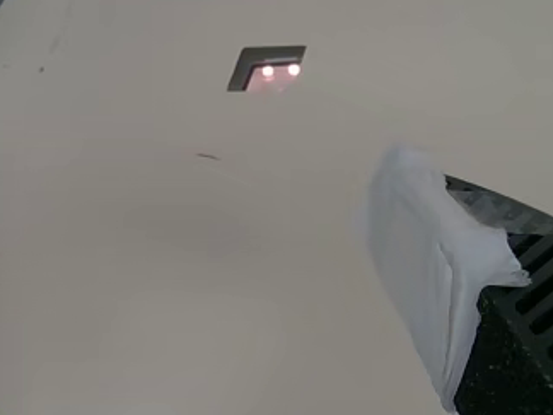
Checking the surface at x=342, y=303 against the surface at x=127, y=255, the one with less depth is the surface at x=342, y=303.
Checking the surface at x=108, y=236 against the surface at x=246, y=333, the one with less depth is the surface at x=246, y=333.
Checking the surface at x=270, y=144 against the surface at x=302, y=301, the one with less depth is the surface at x=302, y=301.
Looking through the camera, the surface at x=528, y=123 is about 18.8 inches away.
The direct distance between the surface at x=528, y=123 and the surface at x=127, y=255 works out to 12.1 inches.
